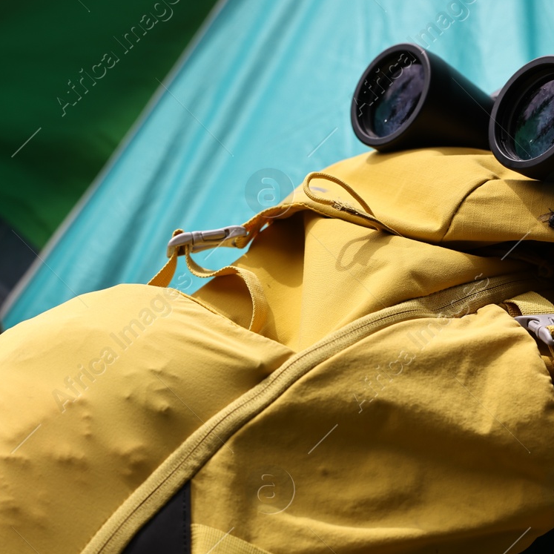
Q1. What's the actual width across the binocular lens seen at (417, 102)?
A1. 4.9 centimetres.

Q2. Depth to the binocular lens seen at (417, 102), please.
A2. 57.3 centimetres.

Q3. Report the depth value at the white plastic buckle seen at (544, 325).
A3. 51.1 centimetres.

